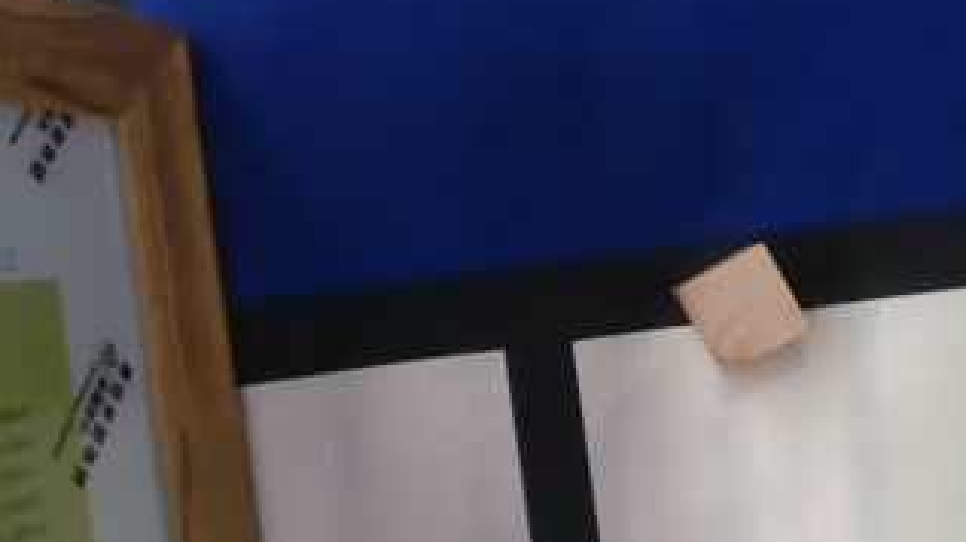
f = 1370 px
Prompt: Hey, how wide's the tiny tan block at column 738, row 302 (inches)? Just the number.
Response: 1.2

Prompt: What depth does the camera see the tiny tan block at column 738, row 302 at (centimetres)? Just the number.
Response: 40.1

